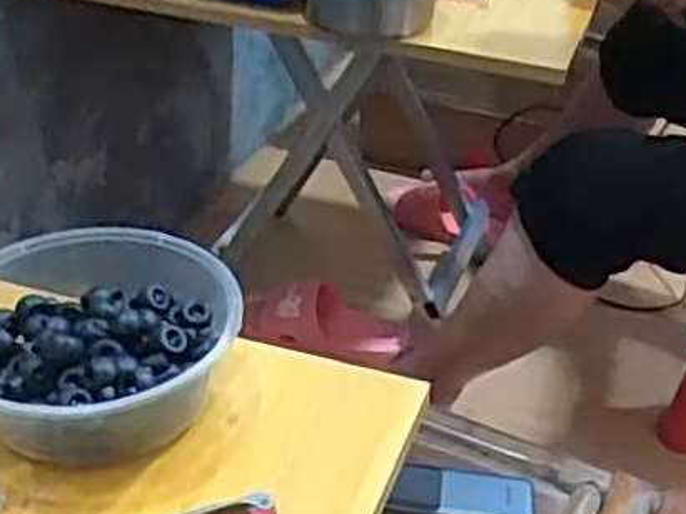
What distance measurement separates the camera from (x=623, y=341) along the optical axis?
4.406ft

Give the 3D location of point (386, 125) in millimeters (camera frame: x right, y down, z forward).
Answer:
(70, -206, 1604)

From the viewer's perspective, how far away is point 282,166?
69.91 inches

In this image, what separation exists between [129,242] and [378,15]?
44.5 centimetres

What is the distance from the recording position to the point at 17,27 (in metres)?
1.122

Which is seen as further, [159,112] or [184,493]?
[159,112]

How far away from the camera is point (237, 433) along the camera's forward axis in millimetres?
507

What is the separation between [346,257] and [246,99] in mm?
364

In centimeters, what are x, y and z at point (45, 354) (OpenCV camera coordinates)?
(-13.7, 4.6, 47.0)

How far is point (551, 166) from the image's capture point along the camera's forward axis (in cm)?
94.5

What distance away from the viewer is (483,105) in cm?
154.1

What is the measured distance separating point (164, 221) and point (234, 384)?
1.072 m

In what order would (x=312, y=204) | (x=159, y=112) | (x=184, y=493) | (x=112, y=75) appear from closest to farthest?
(x=184, y=493) → (x=112, y=75) → (x=159, y=112) → (x=312, y=204)

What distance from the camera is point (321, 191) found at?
1623mm

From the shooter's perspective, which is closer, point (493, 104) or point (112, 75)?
point (112, 75)

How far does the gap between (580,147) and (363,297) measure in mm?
520

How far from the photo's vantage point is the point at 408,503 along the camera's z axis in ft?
2.433

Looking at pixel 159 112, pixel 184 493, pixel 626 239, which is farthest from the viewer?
pixel 159 112

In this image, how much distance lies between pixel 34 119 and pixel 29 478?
2.525ft

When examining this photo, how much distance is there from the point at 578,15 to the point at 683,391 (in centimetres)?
48.4

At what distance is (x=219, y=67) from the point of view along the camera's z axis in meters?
1.533

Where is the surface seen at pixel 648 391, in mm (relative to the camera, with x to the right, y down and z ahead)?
(402, 177, 1293)

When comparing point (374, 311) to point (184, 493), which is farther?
point (374, 311)
